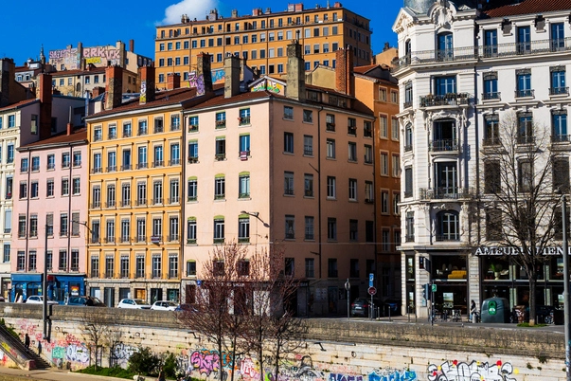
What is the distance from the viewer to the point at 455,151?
236 ft

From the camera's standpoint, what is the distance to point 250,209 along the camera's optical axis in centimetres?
7402

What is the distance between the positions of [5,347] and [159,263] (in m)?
16.3

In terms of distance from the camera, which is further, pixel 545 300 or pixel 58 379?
pixel 545 300

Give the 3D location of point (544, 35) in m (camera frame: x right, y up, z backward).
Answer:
(17.29, 10.41, -70.52)

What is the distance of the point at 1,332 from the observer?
6739 centimetres

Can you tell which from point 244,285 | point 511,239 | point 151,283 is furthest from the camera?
point 151,283

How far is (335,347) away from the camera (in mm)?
48615

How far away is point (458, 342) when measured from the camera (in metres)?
43.8

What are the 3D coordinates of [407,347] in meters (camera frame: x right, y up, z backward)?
(5.21, -6.70, -45.53)

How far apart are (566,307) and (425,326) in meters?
9.01

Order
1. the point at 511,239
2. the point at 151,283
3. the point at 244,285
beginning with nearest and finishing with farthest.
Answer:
the point at 244,285
the point at 511,239
the point at 151,283

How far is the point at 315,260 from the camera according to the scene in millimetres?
76189

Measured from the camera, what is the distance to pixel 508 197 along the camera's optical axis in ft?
215

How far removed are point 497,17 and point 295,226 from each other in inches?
795

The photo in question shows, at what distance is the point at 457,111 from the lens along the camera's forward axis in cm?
7199

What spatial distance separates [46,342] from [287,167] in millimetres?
21210

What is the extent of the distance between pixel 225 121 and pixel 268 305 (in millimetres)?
26341

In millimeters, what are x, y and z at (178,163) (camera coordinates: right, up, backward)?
(-8155, 2051, -78760)

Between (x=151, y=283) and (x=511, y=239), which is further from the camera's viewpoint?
(x=151, y=283)

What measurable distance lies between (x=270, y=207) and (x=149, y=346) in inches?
691

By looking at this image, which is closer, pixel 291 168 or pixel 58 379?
pixel 58 379

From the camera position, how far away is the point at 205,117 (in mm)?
77647
